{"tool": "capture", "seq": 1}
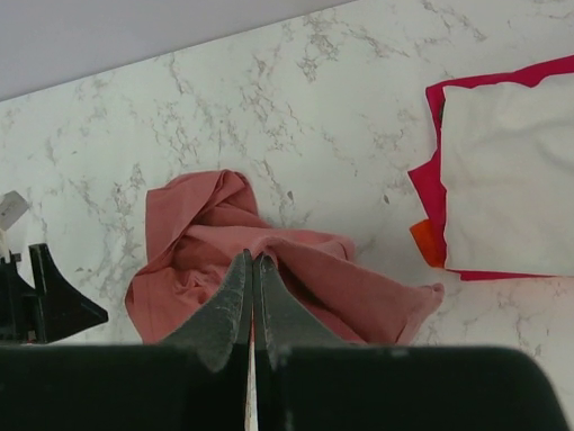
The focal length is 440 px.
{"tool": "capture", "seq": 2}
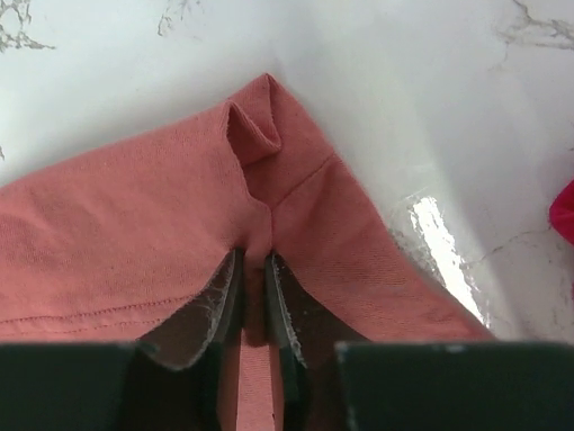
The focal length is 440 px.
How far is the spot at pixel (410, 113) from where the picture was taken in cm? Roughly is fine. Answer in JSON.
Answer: {"result_cm": 14}
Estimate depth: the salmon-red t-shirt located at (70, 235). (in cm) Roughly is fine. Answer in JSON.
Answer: {"result_cm": 14}
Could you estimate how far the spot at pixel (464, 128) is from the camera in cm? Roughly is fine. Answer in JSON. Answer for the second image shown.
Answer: {"result_cm": 14}
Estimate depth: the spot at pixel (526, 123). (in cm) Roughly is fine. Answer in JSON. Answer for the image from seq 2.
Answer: {"result_cm": 13}
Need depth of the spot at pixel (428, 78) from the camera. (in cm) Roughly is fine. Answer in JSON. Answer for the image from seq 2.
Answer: {"result_cm": 14}
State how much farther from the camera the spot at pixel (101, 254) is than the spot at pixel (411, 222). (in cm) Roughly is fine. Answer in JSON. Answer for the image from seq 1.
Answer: {"result_cm": 13}
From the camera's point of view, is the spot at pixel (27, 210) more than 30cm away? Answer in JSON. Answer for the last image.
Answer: {"result": false}
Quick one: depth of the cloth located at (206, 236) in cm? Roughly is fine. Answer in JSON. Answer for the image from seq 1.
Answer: {"result_cm": 56}
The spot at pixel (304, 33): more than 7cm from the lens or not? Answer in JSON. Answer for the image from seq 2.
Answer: {"result": true}
